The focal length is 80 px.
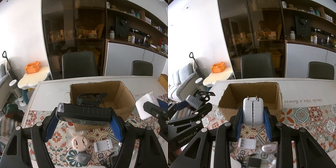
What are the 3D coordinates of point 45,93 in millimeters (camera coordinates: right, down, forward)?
(-272, 61, 508)

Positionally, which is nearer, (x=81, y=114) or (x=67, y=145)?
(x=81, y=114)

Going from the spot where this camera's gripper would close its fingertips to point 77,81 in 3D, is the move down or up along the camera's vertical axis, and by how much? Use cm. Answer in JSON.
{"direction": "up", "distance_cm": 5.6}

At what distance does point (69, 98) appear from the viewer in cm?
46.6

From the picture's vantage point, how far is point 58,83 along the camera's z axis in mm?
585

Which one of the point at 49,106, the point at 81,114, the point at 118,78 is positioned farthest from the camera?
the point at 118,78

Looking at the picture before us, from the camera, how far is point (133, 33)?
1087 mm

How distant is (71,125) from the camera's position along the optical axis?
0.332 m

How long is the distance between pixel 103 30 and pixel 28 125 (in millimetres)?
1251

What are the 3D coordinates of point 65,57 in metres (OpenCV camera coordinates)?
(-0.209, -0.297, 0.833)

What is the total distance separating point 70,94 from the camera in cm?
28.5

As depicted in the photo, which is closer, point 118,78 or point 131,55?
point 118,78

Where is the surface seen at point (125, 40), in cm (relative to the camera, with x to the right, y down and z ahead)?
(67.1, -71.2, 103.2)

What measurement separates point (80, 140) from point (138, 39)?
1.639 m

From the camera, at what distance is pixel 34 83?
101.5 centimetres

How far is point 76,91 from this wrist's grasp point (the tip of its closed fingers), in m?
0.226

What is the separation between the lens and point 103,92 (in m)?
0.365

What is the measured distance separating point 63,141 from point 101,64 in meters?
1.188

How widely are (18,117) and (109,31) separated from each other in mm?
1595

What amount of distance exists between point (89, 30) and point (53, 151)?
4.409 ft

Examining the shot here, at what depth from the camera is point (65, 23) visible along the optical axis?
0.802m

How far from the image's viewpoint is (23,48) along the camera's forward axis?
1.136 metres

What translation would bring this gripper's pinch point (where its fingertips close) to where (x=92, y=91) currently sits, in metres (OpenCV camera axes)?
(0.040, -0.006, 0.230)

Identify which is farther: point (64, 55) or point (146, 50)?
point (146, 50)

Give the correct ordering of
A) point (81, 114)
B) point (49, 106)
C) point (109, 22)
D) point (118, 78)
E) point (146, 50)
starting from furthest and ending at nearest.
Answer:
point (109, 22) → point (146, 50) → point (118, 78) → point (49, 106) → point (81, 114)

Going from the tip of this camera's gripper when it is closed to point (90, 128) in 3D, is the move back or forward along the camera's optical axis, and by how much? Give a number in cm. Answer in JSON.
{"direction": "forward", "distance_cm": 16.9}

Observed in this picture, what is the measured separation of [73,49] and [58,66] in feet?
1.195
